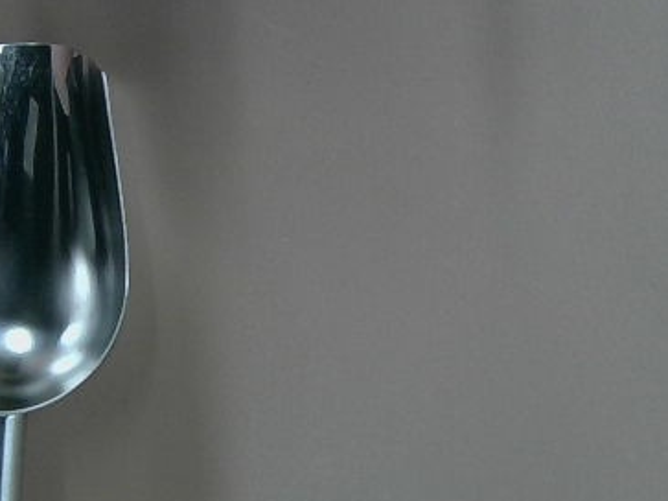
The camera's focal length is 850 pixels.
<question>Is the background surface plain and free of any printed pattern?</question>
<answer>Yes, it is plain.</answer>
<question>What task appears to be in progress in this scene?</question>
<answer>No clear task is evident.</answer>
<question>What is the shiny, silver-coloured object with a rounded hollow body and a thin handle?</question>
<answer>It is a metal scoop.</answer>
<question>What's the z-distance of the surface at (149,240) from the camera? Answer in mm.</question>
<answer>357mm.</answer>
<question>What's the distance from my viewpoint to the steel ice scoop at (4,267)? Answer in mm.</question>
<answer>330mm.</answer>
